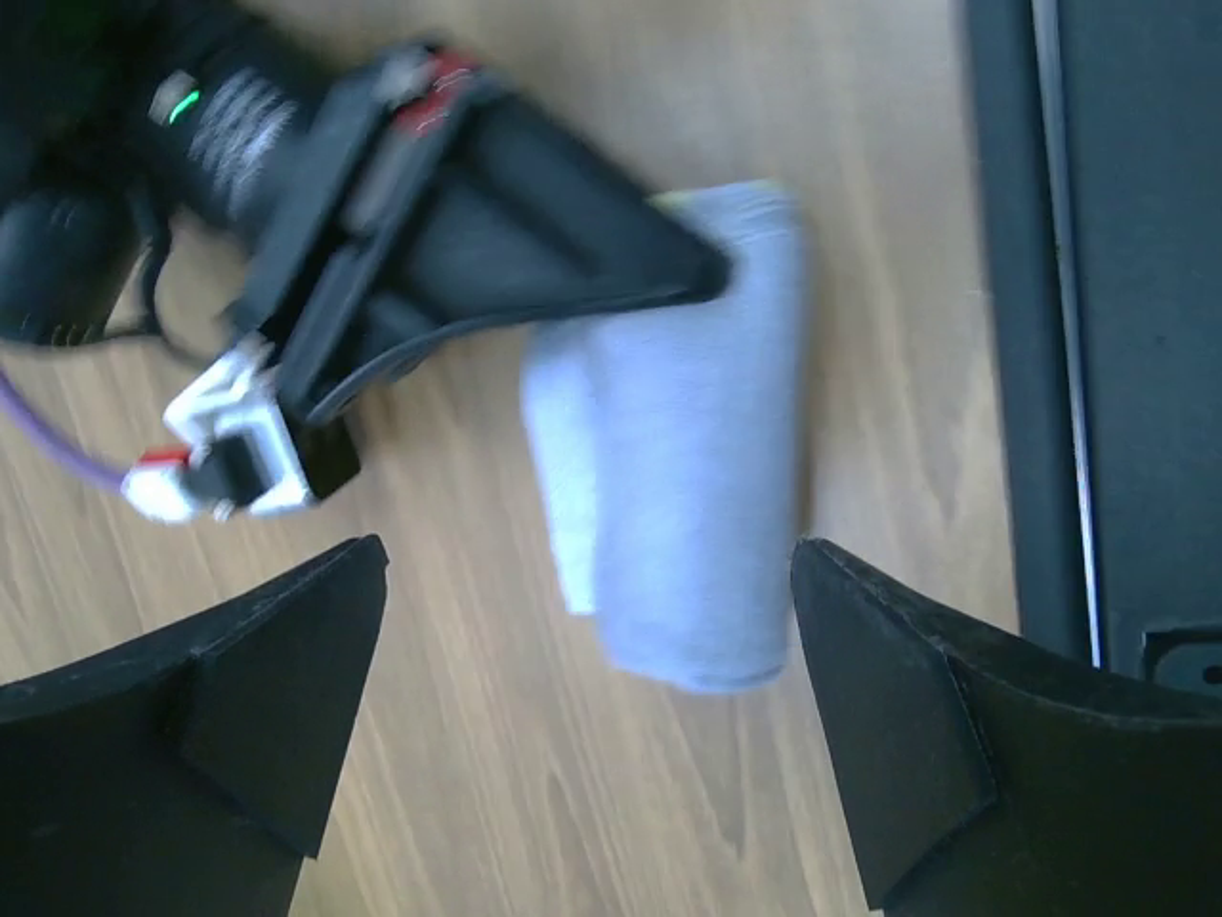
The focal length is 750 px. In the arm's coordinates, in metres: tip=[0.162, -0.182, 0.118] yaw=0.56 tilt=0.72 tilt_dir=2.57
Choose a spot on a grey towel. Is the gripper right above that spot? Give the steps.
Grey towel: pixel (663, 411)
Spot straight below the gripper: (671, 478)
Gap right in the picture ≈ -0.003 m
Gap up in the picture ≈ 0.017 m
Picture right, in the arm's axes = (cos(yaw), sin(yaw)) = (cos(0.56), sin(0.56)) = (0.847, 0.531)
Picture up, in the arm's axes = (-sin(yaw), cos(yaw)) = (-0.531, 0.847)
Move = gap right × picture right + gap up × picture up = -0.003 × (0.847, 0.531) + 0.017 × (-0.531, 0.847) = (-0.012, 0.013) m
Goal = tip + move = (0.162, -0.182) + (-0.012, 0.013) = (0.150, -0.169) m
Distance to move = √((-0.012)² + 0.013²) = 0.018 m
Lined up (within 0.02 m)? 0.018 < 0.02, so yes
